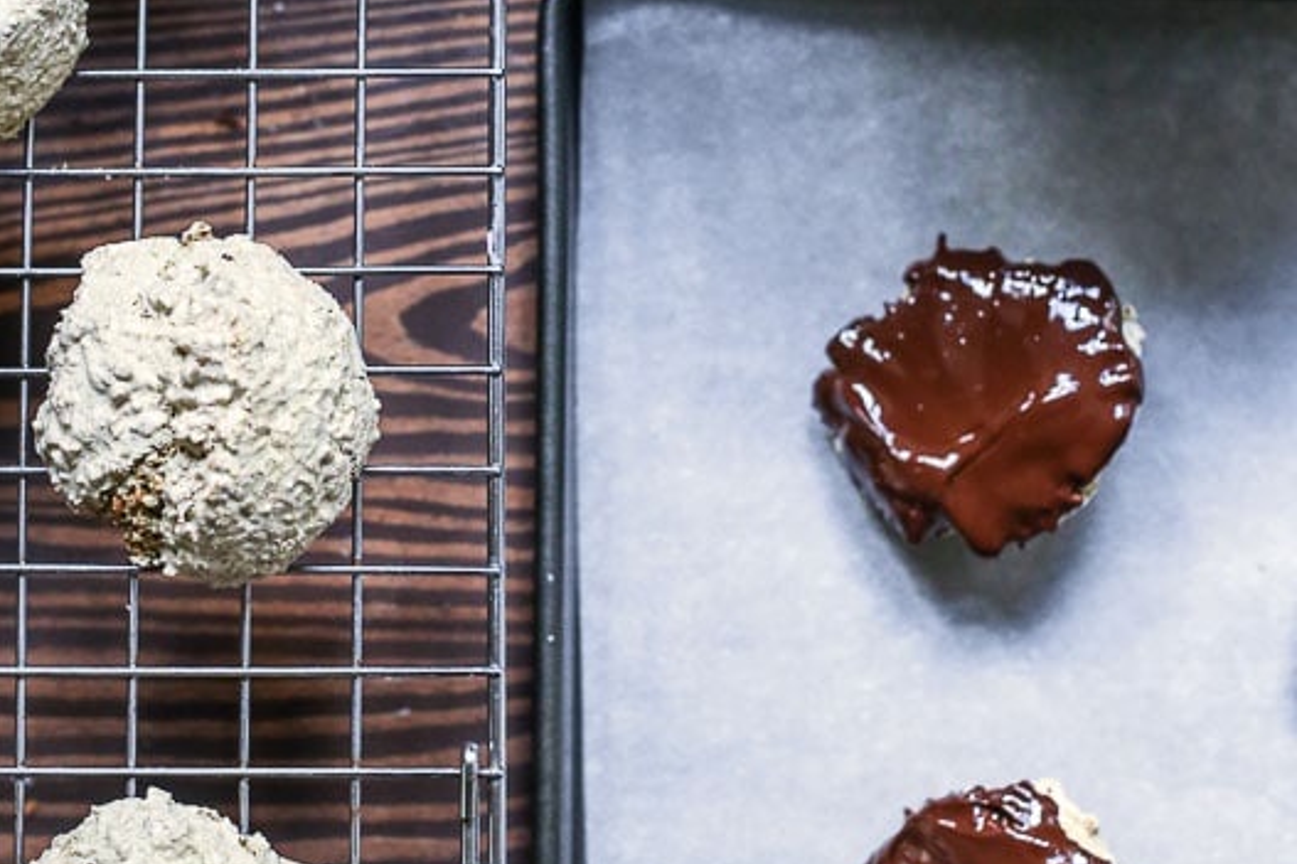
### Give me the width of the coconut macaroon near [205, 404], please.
2.0 inches

